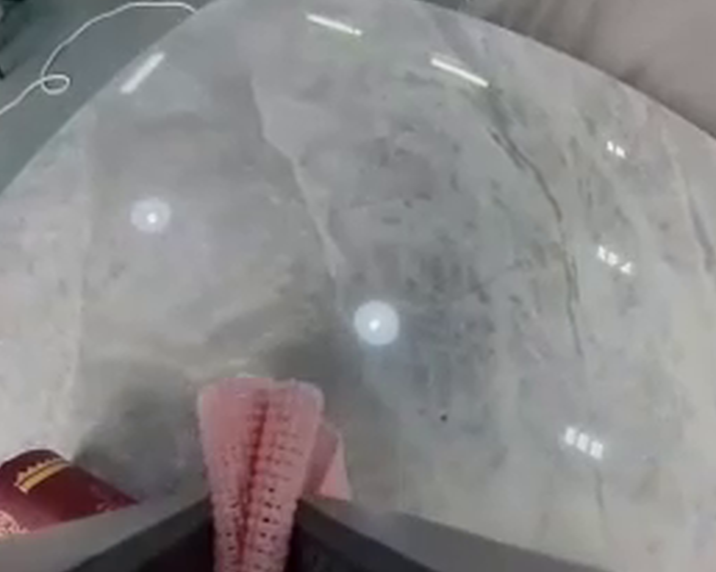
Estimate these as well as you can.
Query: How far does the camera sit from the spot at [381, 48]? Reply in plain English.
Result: The camera depth at the spot at [381, 48] is 25.1 centimetres.
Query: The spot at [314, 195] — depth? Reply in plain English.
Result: The estimated depth of the spot at [314, 195] from the camera is 19.5 centimetres.
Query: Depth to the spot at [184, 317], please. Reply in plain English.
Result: The distance between the lens and the spot at [184, 317] is 15.9 centimetres.
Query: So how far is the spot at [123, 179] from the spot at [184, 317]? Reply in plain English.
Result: As the crow flies, the spot at [123, 179] to the spot at [184, 317] is 8.1 centimetres.
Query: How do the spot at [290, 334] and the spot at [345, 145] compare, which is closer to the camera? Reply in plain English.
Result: The nearer to the camera, of the spot at [290, 334] and the spot at [345, 145], is the spot at [290, 334].
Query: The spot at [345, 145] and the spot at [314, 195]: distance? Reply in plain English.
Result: In the real scene, the spot at [345, 145] and the spot at [314, 195] are separated by 3.6 centimetres, point to point.
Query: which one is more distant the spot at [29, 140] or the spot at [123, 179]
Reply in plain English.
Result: Comparing how far the spot at [29, 140] and the spot at [123, 179] are from the camera, the farther is the spot at [29, 140].
